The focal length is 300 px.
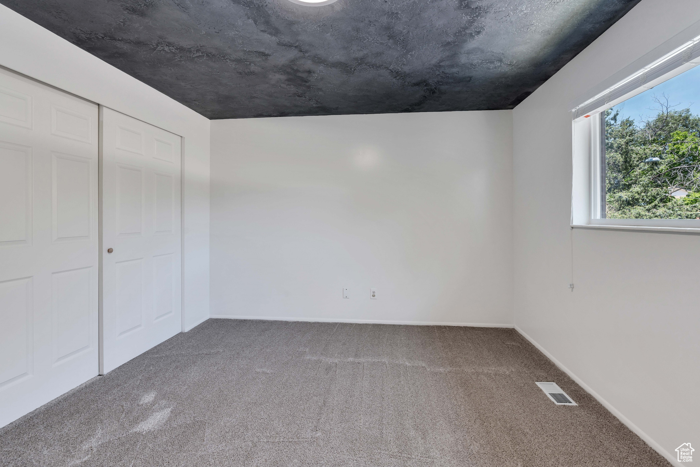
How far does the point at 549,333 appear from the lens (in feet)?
8.54

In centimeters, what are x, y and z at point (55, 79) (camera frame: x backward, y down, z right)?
(-194, -100, -191)

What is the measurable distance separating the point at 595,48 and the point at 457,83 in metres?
0.99

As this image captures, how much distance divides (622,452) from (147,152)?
392 cm

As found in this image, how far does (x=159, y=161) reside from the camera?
2.88 metres

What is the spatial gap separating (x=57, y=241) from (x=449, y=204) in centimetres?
342

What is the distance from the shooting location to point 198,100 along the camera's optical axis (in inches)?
121

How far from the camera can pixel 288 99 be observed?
3.08 metres

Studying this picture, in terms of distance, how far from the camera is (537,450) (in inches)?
61.4

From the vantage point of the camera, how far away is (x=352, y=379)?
2.26 metres

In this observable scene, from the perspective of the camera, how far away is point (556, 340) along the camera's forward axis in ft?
8.16

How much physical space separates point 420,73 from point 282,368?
270 centimetres

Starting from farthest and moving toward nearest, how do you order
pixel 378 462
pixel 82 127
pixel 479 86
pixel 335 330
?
1. pixel 335 330
2. pixel 479 86
3. pixel 82 127
4. pixel 378 462

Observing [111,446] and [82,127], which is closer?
[111,446]

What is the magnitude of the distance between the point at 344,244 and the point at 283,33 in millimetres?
2163

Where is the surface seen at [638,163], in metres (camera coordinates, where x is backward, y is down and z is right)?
(-1.80, -0.42, 1.74)

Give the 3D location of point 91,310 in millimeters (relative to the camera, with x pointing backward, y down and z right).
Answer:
(-2229, 576, -1926)

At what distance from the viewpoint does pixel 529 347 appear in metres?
2.81

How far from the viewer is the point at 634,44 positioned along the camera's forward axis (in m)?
1.69

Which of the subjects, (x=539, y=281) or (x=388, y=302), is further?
(x=388, y=302)

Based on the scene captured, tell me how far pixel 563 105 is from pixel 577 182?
0.64 metres

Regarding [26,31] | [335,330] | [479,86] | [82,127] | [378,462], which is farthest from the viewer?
[335,330]

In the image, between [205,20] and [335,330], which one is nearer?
[205,20]
